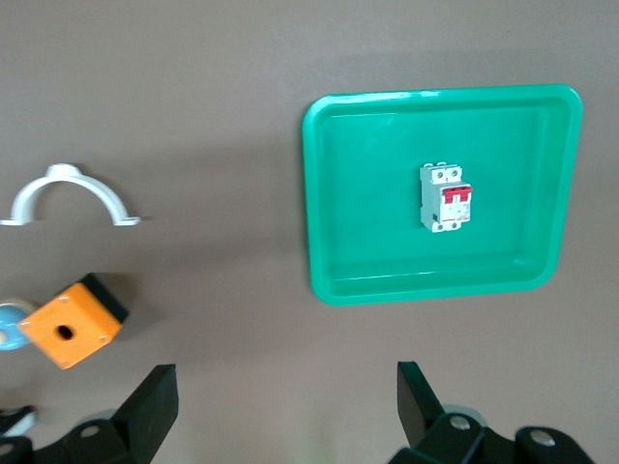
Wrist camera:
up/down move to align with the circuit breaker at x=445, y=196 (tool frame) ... up 71 mm
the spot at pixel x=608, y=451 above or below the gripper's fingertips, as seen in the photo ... below
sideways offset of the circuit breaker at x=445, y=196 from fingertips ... right 162 mm
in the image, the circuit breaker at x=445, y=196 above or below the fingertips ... above
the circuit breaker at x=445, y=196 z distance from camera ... 415 mm
